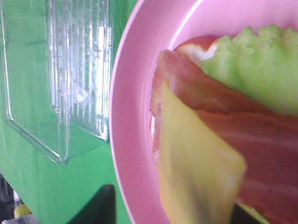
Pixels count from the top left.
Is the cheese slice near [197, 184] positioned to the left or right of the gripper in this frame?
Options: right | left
right
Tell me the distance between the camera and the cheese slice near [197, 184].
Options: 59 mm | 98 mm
98 mm
